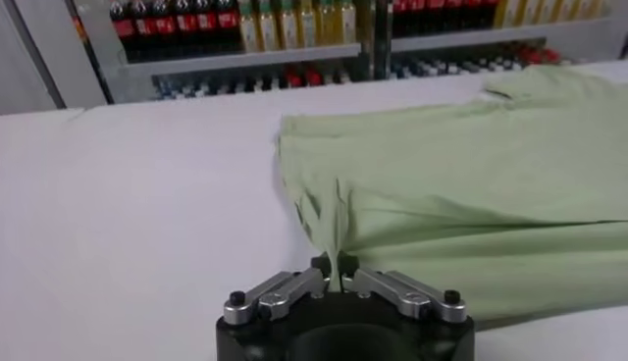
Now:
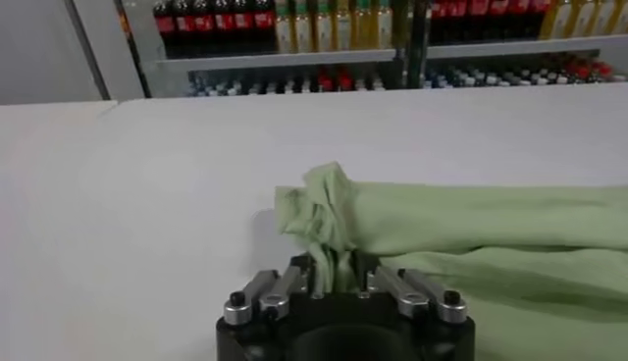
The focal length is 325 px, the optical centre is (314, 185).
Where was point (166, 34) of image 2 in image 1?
[125, 38]
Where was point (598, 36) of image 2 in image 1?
[544, 24]
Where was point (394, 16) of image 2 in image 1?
[358, 11]
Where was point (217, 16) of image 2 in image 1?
[179, 17]
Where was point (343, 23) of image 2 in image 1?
[308, 20]
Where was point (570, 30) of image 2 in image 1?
[520, 20]
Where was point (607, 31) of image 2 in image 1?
[552, 19]
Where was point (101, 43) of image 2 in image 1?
[53, 49]
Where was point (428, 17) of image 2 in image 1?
[390, 11]
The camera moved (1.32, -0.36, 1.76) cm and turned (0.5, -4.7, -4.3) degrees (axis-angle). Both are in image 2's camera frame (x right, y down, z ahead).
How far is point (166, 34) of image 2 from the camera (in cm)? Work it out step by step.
In image 1: (125, 38)
Lens distortion: small
Corrected for the turn = (125, 38) rotated by (-0.5, 4.7, 4.3) degrees = (170, 35)
Parallax in x = 170 − 166 = 4 px, too small to triangulate
Depth ≈ 120.7 cm
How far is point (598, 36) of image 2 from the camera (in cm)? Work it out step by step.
In image 1: (544, 24)
Lens distortion: small
Corrected for the turn = (544, 24) rotated by (-0.5, 4.7, 4.3) degrees = (598, 37)
Parallax in y = 37 − 36 = 1 px, too small to triangulate
Depth ≈ 116.0 cm
